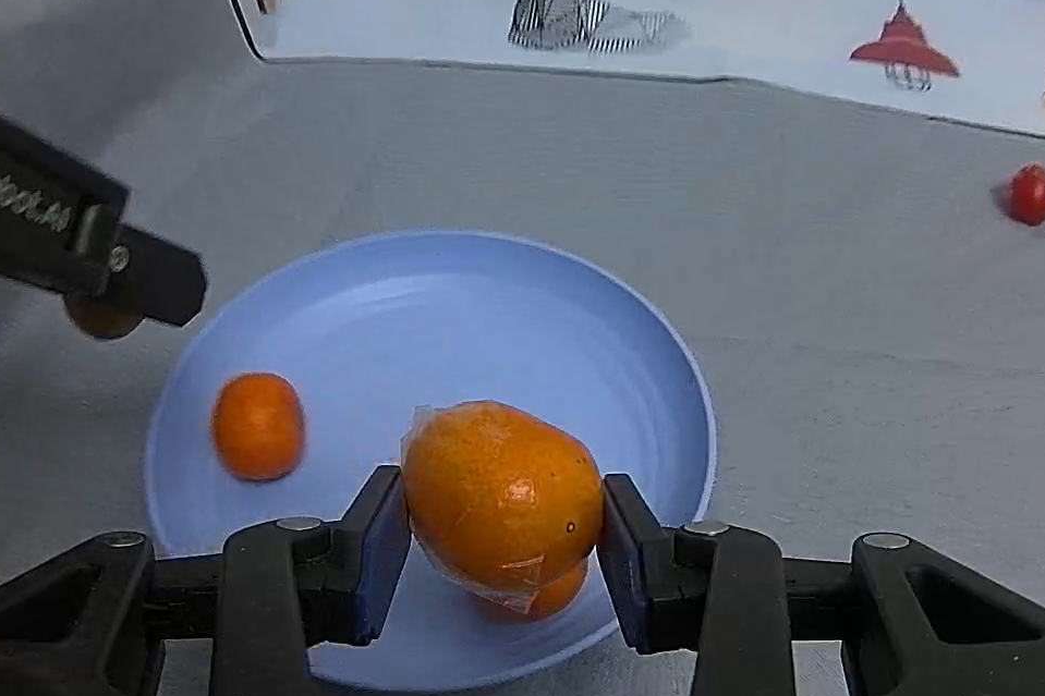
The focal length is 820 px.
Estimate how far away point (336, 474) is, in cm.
28.0
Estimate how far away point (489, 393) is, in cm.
30.2
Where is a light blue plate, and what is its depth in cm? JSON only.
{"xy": [381, 328], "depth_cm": 32.7}
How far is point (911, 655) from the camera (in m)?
0.064
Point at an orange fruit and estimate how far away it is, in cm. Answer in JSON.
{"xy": [254, 422], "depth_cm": 26.5}
